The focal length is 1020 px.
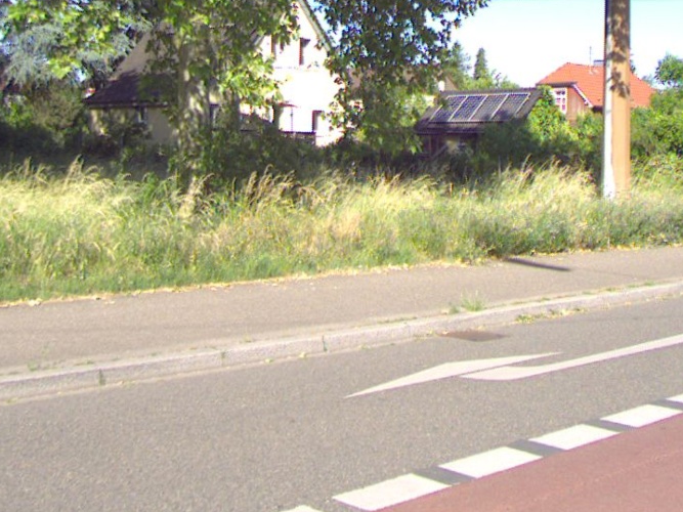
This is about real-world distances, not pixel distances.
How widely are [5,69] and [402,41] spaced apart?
33734mm

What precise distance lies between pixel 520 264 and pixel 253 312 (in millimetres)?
4803

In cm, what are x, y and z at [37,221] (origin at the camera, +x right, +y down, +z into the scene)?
(-304, -33, 1006)

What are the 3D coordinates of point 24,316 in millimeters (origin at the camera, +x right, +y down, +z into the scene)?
(-2583, 469, 8253)

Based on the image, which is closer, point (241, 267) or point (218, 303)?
point (218, 303)

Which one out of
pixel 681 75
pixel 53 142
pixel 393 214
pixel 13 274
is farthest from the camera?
pixel 681 75

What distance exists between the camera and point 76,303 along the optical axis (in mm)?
8903

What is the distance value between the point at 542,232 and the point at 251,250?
4.30 m

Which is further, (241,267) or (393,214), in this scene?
(393,214)

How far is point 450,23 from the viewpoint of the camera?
15.6 metres

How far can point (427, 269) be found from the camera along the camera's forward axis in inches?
462

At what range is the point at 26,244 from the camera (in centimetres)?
981

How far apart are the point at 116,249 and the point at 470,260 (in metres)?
4.65

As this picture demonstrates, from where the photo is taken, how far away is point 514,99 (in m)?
38.7

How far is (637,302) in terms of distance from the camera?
35.0 feet

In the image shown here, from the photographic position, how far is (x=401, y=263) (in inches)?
475

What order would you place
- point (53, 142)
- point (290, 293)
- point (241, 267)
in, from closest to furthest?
point (290, 293)
point (241, 267)
point (53, 142)

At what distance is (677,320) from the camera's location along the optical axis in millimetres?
9658

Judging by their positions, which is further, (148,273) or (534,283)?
(534,283)

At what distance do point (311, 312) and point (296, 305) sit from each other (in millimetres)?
338

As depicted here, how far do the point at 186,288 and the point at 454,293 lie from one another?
8.76ft

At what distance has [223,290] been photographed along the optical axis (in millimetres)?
9827

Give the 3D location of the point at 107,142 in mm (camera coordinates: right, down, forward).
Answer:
(-9427, -4359, 40252)
